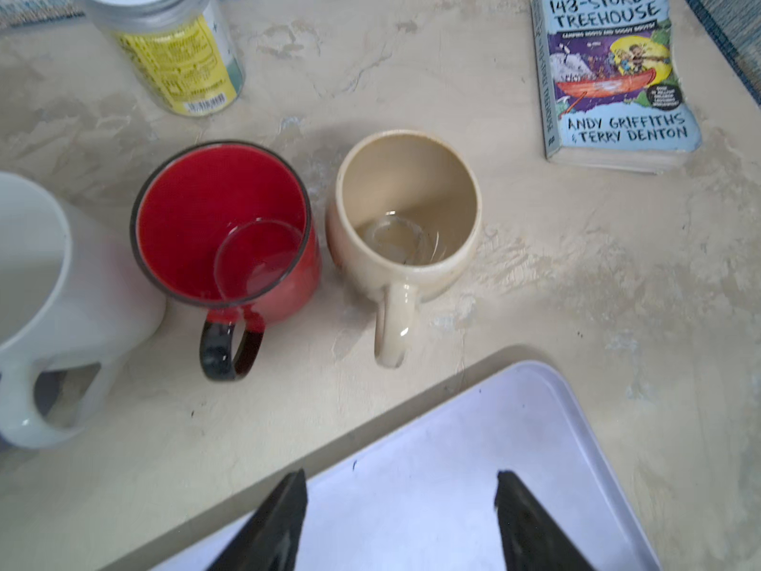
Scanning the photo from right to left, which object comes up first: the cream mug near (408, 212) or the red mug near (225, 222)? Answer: The cream mug.
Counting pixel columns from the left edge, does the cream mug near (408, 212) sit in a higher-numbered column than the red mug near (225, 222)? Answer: Yes.
